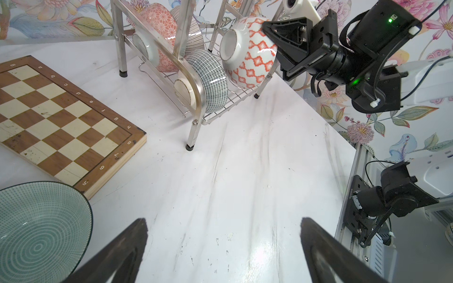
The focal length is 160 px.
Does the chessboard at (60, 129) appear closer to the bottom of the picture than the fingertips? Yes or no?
No.

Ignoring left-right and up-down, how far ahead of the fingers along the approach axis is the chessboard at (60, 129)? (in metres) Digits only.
0.158

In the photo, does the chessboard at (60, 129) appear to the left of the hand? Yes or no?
Yes.

